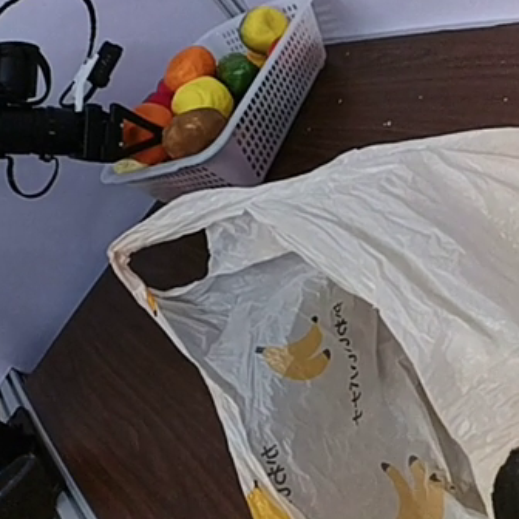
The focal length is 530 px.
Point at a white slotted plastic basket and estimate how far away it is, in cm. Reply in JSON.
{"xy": [240, 155], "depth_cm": 60.1}
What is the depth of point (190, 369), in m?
0.51
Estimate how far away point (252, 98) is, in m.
0.59
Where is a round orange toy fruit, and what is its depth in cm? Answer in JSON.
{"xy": [195, 62], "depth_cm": 66.8}
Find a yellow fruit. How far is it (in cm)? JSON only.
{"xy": [203, 93], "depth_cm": 62.1}
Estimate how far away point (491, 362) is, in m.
0.15
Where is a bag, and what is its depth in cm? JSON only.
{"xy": [416, 309], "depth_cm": 18.0}
